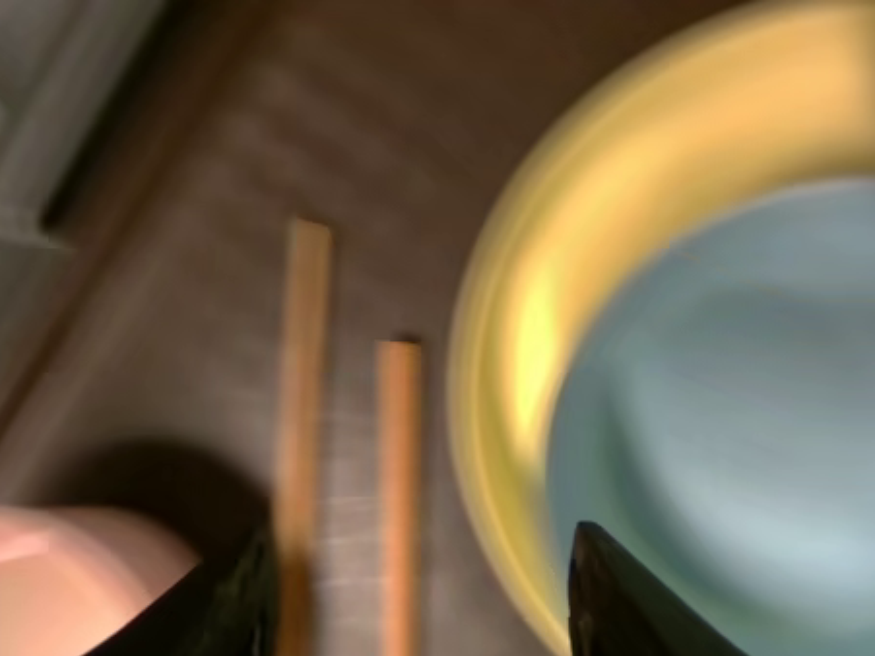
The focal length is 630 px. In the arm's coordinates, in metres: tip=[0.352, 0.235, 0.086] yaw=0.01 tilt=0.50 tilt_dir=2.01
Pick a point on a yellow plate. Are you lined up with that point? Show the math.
Yellow plate: pixel (811, 90)
Spot straight below the gripper: (478, 484)
Offset right in the picture: about 0.084 m
Offset up in the picture: about 0.101 m
Picture right, in the arm's axes = (cos(yaw), sin(yaw)) = (cos(0.01), sin(0.01)) = (1.000, 0.010)
Picture up, in the arm's axes = (-sin(yaw), cos(yaw)) = (-0.010, 1.000)
Move = offset right * picture right + offset up * picture up = 0.084 * (1.000, 0.010) + 0.101 * (-0.010, 1.000) = (0.083, 0.102) m
Goal = tip + move = (0.352, 0.235) + (0.083, 0.102) = (0.435, 0.337) m
Distance to move = sqrt(0.083^2 + 0.102^2) = 0.132 m
Lined up (within 0.02 m)? 0.132 >= 0.02, so no
